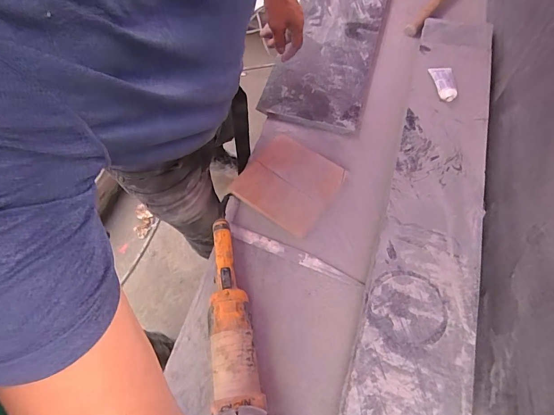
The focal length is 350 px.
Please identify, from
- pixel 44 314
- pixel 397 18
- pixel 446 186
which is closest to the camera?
pixel 44 314

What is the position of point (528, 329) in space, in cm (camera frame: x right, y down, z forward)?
(29.3, 14.3, 39.8)

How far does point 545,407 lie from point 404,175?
1.195 feet

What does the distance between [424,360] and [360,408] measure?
104 millimetres

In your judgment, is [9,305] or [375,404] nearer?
[9,305]

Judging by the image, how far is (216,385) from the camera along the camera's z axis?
463 millimetres

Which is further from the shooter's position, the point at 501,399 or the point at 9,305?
the point at 501,399

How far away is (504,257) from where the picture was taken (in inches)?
19.65

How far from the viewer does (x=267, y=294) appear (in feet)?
1.94

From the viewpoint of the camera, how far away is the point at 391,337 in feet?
1.54

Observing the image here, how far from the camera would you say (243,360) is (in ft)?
1.57

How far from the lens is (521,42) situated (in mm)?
630

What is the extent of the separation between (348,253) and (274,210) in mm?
155

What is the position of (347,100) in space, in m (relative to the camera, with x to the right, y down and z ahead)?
(0.161, -0.242, 0.780)

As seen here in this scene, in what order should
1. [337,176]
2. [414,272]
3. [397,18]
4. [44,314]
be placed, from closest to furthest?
[44,314]
[414,272]
[337,176]
[397,18]

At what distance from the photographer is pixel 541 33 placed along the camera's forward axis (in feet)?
1.85

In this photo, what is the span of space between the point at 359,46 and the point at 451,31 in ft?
0.69

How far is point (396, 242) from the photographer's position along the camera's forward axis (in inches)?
21.07

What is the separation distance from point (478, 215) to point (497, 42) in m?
0.46

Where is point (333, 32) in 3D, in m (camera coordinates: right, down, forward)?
(0.148, -0.452, 0.889)

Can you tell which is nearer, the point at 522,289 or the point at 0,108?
the point at 0,108

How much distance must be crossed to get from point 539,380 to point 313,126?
0.56 metres

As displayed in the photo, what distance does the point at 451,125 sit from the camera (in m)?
0.65
